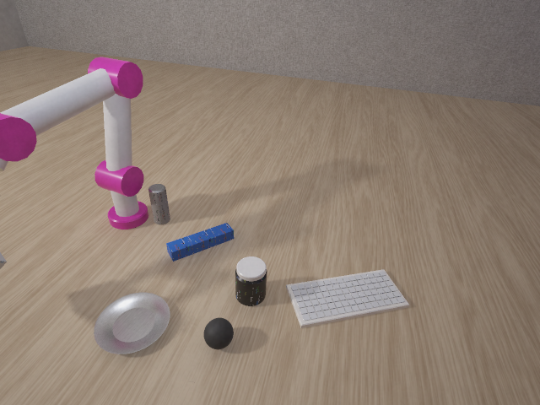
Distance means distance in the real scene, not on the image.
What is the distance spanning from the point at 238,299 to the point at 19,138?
614 millimetres

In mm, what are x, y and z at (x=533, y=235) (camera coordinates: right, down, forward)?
(934, 118, 1155)

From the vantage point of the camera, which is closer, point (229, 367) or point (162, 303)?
point (229, 367)

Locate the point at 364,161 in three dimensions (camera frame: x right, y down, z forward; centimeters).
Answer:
(45.6, -19.7, 156.8)

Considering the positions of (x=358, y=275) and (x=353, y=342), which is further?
(x=358, y=275)

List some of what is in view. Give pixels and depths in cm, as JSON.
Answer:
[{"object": "plate", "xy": [132, 323], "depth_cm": 77.8}, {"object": "keyboard", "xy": [344, 298], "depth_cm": 85.9}, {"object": "jar", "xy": [251, 281], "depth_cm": 79.0}, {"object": "ball", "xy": [218, 333], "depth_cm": 70.6}]

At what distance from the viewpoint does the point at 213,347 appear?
71.0 centimetres

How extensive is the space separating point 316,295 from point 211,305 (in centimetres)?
27.6

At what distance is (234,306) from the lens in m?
0.838

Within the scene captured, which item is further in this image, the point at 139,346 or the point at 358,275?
the point at 358,275

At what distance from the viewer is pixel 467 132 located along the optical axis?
1.975m

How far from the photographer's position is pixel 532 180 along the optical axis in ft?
4.937

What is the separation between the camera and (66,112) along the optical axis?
2.572ft

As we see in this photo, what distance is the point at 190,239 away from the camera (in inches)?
38.86

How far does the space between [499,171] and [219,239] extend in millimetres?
1387

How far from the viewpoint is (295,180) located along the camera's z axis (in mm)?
1386

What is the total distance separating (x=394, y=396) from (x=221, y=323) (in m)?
0.392

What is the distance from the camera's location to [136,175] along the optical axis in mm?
1010
